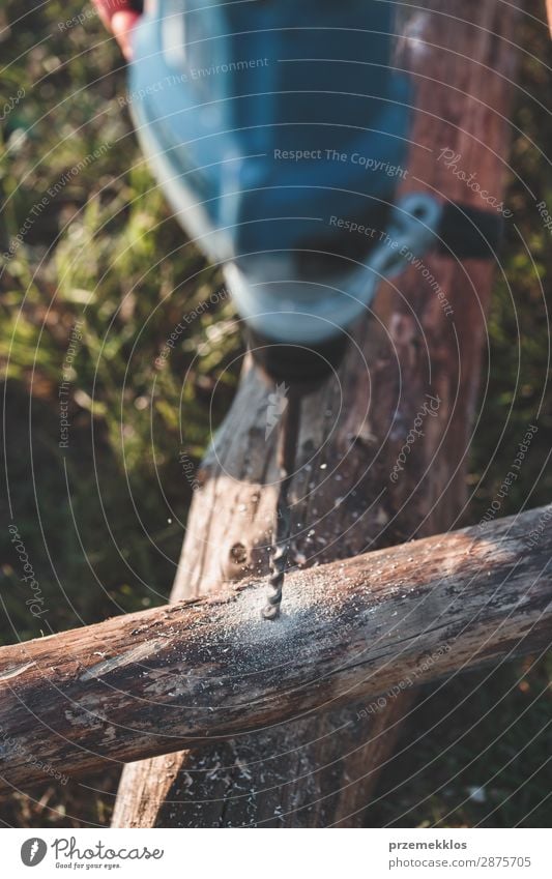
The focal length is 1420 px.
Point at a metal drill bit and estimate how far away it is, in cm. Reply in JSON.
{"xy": [283, 503], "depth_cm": 68.2}
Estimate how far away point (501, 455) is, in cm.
83.3
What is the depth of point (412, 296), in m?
0.754
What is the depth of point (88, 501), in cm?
83.2
